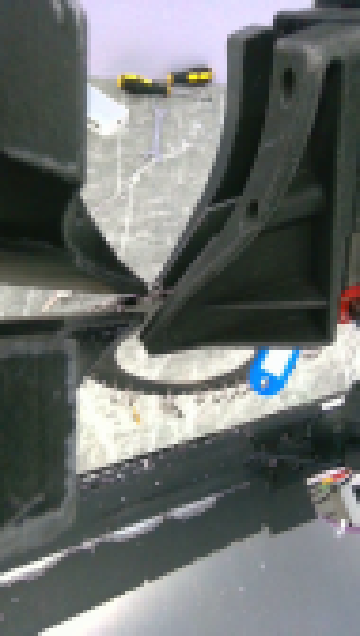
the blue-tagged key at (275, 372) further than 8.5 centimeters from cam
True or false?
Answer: True
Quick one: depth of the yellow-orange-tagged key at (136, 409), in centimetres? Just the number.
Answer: 40.2
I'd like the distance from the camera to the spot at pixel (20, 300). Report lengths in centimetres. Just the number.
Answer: 42.5
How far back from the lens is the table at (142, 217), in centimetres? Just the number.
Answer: 52.4
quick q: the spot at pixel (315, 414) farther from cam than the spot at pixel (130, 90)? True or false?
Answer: False
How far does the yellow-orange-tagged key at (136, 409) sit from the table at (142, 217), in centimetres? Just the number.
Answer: 30.2
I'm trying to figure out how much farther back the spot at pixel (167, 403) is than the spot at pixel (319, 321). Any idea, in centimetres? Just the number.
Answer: 28.4
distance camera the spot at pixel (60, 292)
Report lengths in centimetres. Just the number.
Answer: 44.1
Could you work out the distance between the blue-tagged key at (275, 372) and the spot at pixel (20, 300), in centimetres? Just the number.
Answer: 37.6
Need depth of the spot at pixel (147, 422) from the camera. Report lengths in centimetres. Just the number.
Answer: 39.9
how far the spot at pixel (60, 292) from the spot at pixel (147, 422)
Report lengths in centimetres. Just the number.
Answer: 20.9
